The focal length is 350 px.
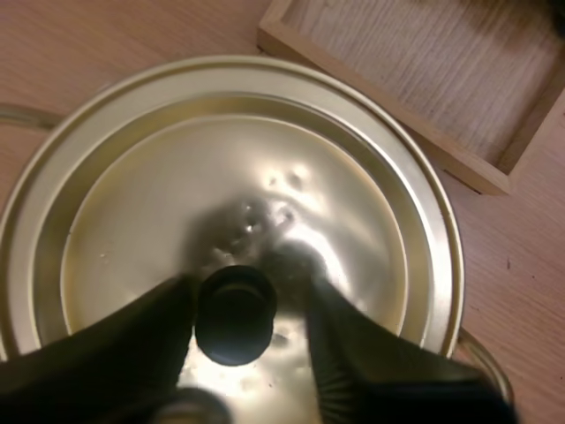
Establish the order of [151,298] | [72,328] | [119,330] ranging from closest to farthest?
[119,330] < [151,298] < [72,328]

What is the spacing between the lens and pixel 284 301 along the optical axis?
0.14m

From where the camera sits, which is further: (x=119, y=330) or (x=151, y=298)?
(x=151, y=298)

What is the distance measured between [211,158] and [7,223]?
7.1cm

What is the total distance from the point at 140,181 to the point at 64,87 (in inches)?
3.84

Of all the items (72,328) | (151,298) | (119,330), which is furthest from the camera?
(72,328)

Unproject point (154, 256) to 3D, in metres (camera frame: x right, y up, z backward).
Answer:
(-0.053, -0.018, -0.135)

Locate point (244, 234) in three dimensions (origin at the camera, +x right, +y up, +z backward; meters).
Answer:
(-0.017, -0.009, -0.135)

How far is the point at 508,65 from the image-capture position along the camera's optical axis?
195 mm

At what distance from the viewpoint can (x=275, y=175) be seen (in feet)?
0.42

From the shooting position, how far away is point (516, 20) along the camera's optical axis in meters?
0.19

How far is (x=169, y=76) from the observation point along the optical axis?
11.5cm

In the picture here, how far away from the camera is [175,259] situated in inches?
5.31

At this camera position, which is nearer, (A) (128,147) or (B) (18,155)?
(A) (128,147)

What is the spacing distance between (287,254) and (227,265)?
24mm

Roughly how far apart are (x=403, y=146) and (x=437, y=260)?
0.152 ft

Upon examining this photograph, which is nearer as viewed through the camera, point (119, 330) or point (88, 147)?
point (119, 330)

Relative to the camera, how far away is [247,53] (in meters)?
0.19

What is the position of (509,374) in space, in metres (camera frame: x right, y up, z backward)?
(0.145, -0.107, -0.223)

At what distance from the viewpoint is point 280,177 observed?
0.13 m

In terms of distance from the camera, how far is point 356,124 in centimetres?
12.3

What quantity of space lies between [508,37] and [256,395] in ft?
0.75

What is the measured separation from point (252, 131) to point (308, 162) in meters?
0.02
